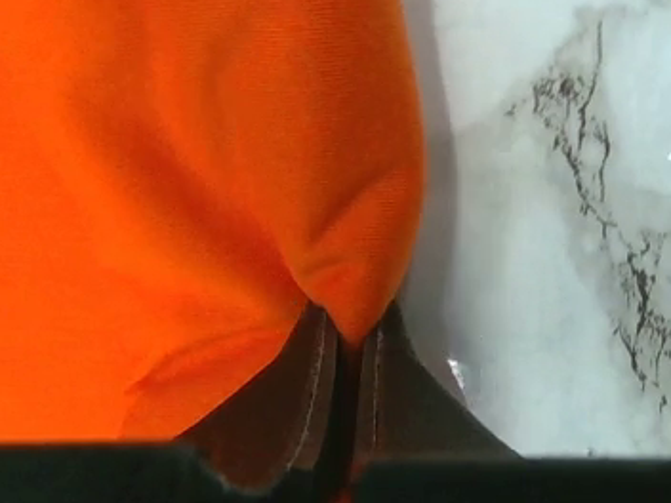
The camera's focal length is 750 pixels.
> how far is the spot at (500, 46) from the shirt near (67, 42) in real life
Roughly 8.6 cm in a straight line.
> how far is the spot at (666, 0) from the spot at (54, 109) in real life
Roughly 12.1 cm in a straight line.
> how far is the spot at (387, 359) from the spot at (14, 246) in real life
Roughly 10.2 cm in a straight line.
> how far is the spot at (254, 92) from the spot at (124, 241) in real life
Roughly 4.5 cm in a straight line.
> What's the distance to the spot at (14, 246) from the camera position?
Somewhere near 17.1 cm.
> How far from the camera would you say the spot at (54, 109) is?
About 15.6 cm from the camera.
